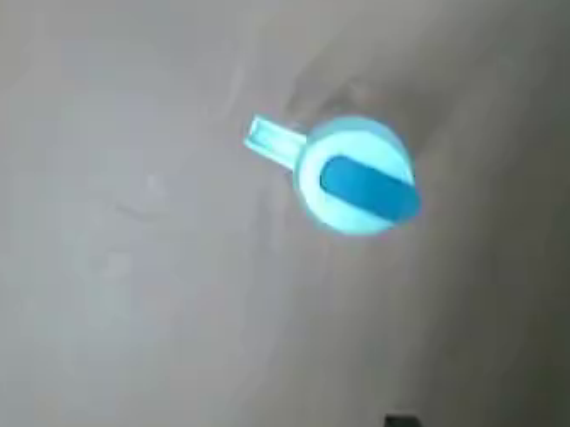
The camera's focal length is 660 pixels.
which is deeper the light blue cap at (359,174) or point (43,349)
point (43,349)
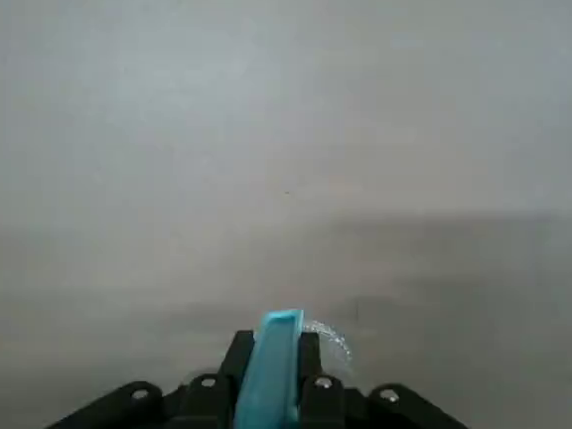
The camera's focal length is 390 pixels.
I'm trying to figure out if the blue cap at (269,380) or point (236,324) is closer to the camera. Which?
the blue cap at (269,380)
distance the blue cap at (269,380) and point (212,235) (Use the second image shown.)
about 0.223 m
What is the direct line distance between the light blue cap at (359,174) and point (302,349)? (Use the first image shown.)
about 0.257 m
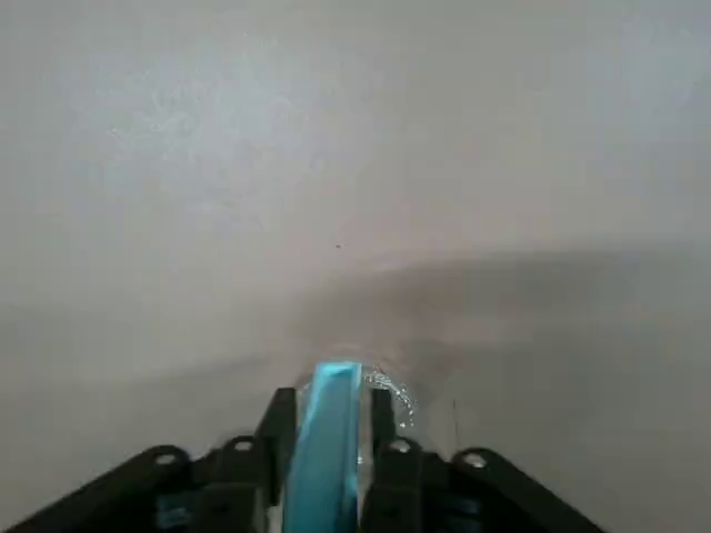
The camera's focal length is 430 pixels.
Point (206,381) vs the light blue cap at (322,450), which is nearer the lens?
the light blue cap at (322,450)
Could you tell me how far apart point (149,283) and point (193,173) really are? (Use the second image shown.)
about 0.111 m
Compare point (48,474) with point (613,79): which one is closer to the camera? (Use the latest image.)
point (613,79)
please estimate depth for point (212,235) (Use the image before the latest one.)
about 0.345 m
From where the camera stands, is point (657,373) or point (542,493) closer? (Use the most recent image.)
point (542,493)
